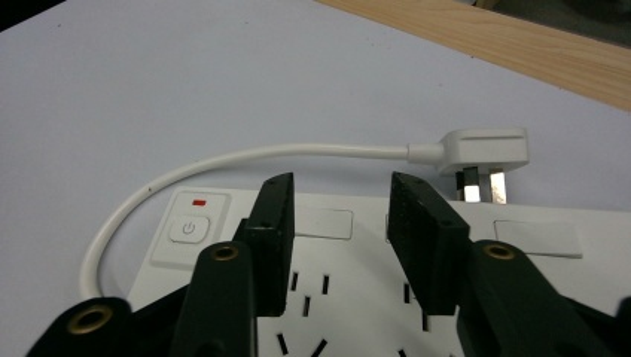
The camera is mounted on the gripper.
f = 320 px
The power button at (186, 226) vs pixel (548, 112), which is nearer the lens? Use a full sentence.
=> Comparing how far the power button at (186, 226) and pixel (548, 112) are from the camera, the nearer is the power button at (186, 226).
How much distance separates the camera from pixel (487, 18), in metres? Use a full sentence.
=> Seen from the camera, pixel (487, 18) lies at a depth of 0.289 metres.
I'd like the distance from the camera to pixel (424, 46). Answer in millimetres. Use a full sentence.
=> Along the camera's viewing axis, pixel (424, 46) is 243 millimetres out.
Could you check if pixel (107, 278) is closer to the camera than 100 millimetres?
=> nope
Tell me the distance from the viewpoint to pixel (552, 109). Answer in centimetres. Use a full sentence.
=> Relative to the camera, pixel (552, 109) sits at a depth of 19.6 centimetres.
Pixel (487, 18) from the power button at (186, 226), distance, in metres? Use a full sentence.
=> The distance separating pixel (487, 18) and the power button at (186, 226) is roughly 0.306 metres.
